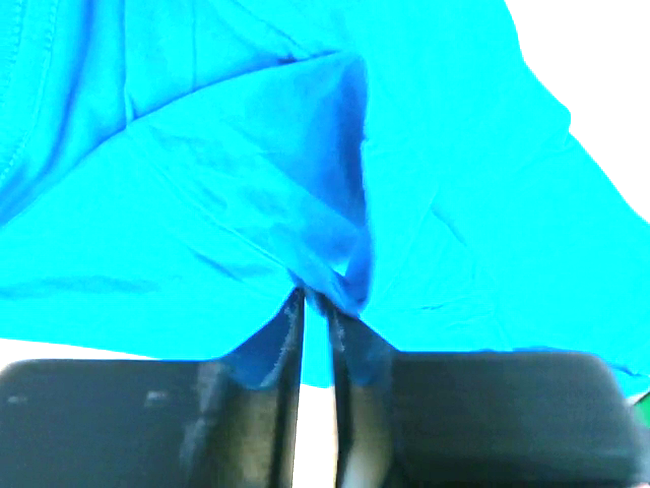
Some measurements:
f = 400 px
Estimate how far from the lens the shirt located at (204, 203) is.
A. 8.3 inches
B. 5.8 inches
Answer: B
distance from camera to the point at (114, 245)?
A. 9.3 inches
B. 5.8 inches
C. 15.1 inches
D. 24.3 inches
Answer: B
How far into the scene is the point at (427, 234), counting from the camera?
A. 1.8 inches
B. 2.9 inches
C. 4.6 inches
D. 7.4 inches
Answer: D
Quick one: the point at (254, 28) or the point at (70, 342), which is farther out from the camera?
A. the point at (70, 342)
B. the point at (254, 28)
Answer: A
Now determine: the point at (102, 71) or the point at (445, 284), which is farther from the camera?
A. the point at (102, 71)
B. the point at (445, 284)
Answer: B
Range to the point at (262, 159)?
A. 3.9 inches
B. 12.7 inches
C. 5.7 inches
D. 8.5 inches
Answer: C
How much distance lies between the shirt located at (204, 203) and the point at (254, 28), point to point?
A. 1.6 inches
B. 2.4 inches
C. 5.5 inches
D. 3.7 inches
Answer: B
